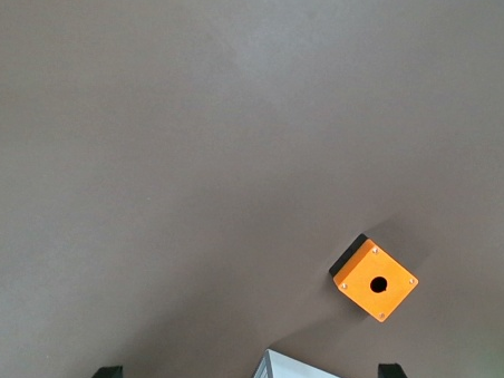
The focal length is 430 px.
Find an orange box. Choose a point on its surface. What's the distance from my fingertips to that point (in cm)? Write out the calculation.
Where the fingertips would meet: pixel (250, 371), depth ≈ 16.4 cm
Orange box: pixel (367, 274), depth ≈ 53.0 cm
Forward = object depth - fingertip depth = 53.0 - 16.4 = 36.6 cm
Right of the fingertips ≈ 11.9 cm
Down from the fingertips ≈ 1.4 cm
Straight-line distance = √(forward² + right² + down²) = √(36.6² + 11.9² + 1.4²) = 38.5 cm
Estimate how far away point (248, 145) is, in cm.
54.7
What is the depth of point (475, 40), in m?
0.540
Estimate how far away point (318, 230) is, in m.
0.577
